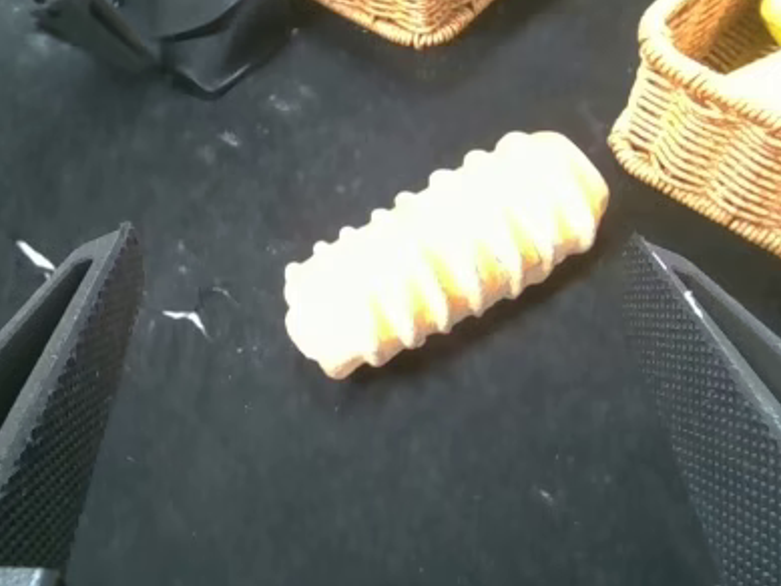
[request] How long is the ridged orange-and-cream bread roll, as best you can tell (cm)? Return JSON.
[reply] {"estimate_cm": 15}
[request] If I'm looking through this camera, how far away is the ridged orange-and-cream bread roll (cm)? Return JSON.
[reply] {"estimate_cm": 26}
